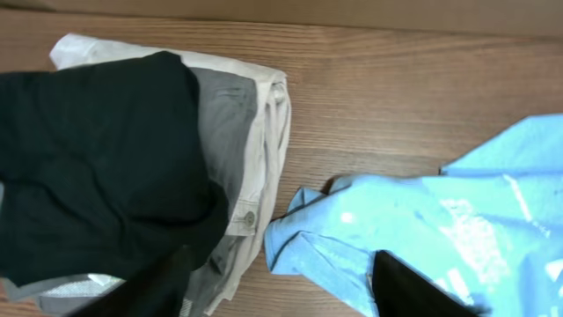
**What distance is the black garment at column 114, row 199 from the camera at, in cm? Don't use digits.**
Twenty-six centimetres

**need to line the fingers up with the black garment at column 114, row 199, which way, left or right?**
Left

